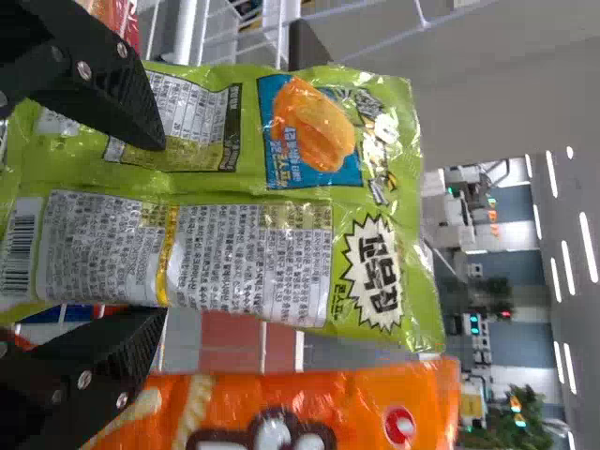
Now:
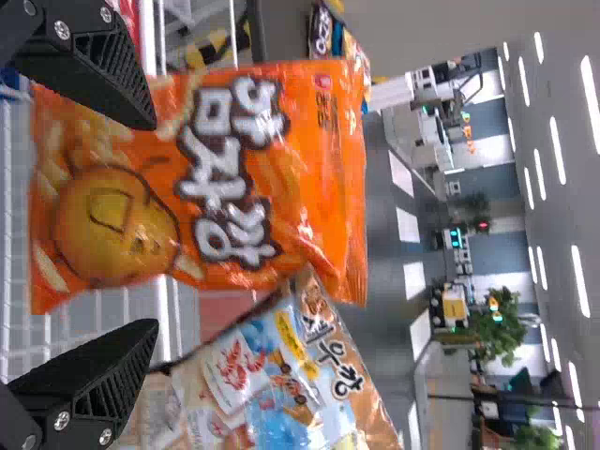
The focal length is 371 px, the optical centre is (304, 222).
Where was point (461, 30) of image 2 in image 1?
[500, 136]
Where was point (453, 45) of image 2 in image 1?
[490, 148]
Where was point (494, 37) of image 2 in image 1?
[534, 145]
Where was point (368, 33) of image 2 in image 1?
hidden
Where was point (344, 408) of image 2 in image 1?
out of view
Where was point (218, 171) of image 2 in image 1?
out of view
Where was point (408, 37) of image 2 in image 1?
[445, 138]
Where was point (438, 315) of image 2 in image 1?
hidden
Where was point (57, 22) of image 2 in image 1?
on the gripper
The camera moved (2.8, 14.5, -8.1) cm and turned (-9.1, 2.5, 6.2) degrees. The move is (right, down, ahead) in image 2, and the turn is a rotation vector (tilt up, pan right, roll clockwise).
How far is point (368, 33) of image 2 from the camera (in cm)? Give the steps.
Same point in image 1: hidden, so can't triangulate
Estimated depth: about 163.0 cm
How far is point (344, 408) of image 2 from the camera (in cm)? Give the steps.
Same point in image 1: out of view, so can't triangulate
Estimated depth: about 20.8 cm
